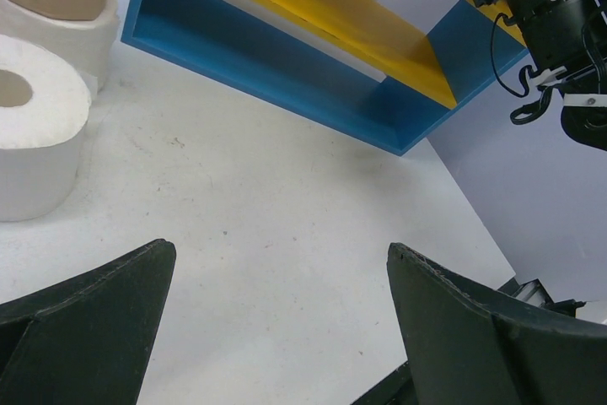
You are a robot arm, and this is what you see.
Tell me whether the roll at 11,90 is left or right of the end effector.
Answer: left
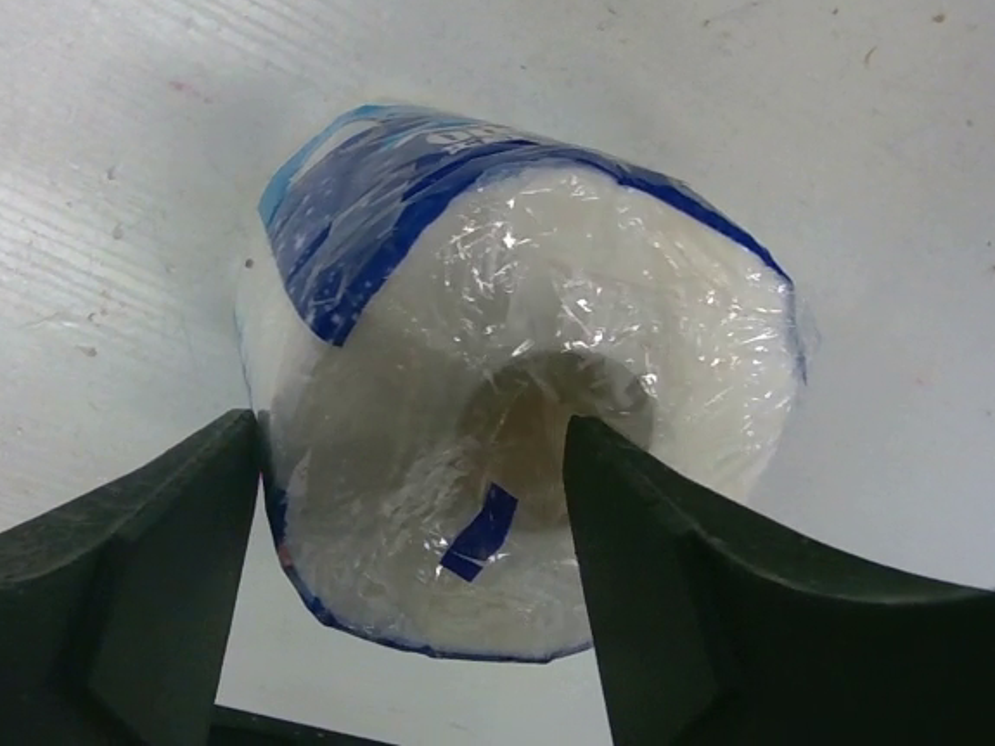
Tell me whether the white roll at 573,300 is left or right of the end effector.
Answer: right
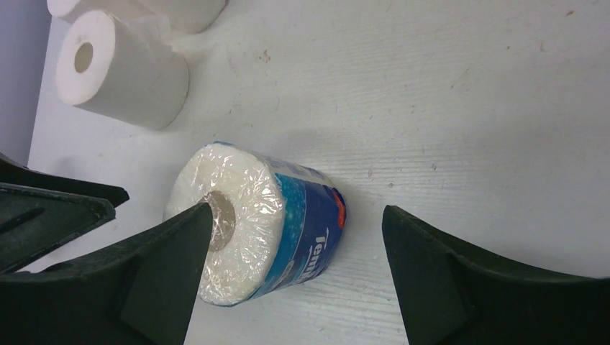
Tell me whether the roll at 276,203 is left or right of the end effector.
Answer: left
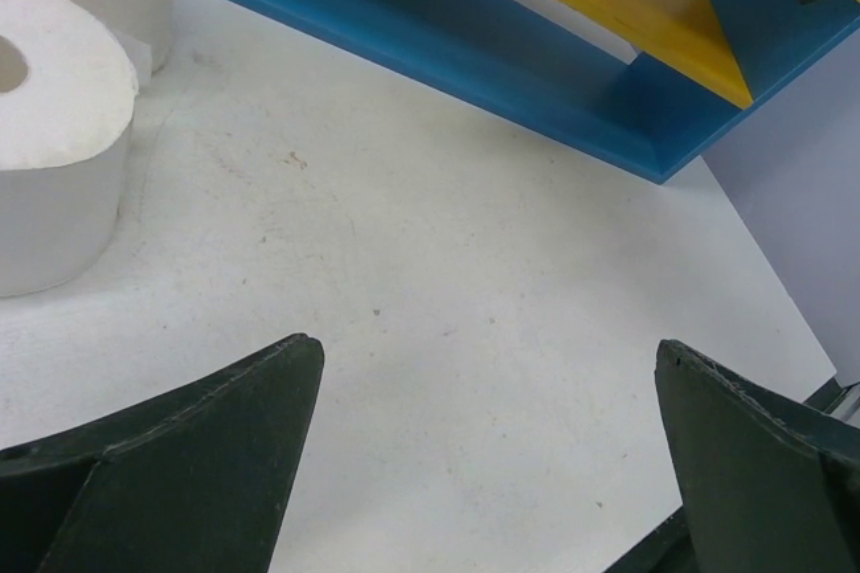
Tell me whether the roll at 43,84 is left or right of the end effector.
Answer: left
